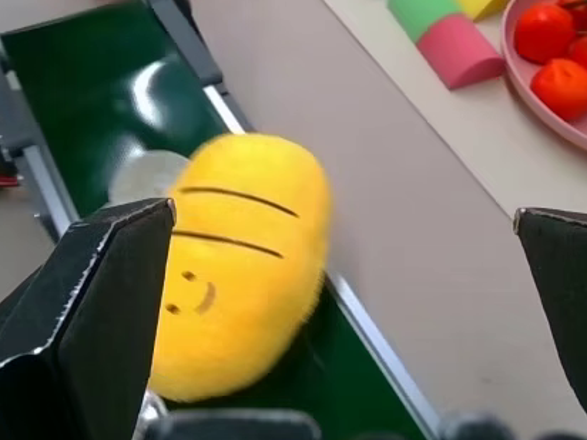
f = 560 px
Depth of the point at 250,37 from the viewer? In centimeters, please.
39.5
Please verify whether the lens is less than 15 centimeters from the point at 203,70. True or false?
False.
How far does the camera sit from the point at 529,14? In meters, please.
0.392
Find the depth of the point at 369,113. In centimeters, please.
37.1
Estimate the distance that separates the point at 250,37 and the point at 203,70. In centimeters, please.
12.2
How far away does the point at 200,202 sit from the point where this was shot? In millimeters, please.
218
